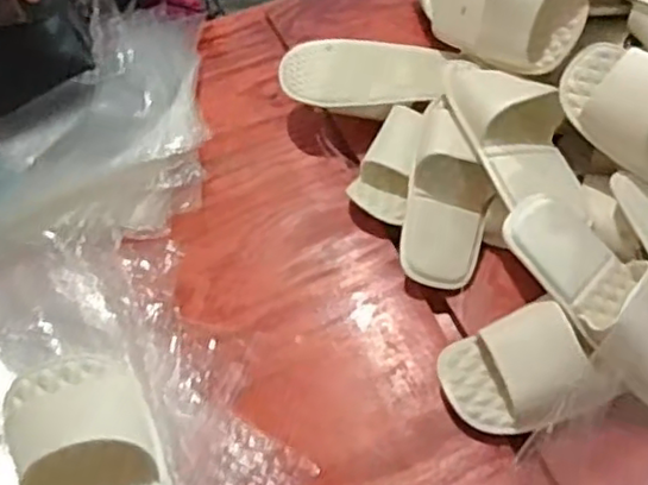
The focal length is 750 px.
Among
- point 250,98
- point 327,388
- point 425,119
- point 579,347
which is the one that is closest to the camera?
point 579,347

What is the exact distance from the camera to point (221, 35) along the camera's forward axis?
1.037 meters

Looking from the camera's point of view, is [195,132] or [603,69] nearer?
[603,69]

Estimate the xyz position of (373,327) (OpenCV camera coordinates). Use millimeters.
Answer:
(52, 82, 732)

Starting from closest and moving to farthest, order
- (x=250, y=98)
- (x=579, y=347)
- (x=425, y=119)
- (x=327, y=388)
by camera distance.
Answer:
(x=579, y=347) < (x=327, y=388) < (x=425, y=119) < (x=250, y=98)

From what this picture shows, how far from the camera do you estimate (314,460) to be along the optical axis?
0.660 m

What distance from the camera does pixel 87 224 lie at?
0.796 metres

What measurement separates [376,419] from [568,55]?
40.2 centimetres

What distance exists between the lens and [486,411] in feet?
2.097

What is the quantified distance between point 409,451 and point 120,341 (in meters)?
0.278

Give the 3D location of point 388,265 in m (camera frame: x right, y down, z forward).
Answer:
(0.069, 0.023, 0.768)

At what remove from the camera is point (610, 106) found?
0.668 m

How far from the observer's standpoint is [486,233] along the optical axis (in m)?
0.747

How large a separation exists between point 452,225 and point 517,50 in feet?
0.646

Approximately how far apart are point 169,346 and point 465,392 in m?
0.275

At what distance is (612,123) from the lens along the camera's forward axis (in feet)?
2.195

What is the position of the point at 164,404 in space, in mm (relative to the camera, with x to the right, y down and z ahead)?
(-132, 140, 687)

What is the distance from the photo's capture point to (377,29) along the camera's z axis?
3.345 ft

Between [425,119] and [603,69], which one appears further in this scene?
[425,119]

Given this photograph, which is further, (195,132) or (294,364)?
(195,132)

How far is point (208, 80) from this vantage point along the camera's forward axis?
3.160 feet

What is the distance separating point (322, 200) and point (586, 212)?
29.0 cm
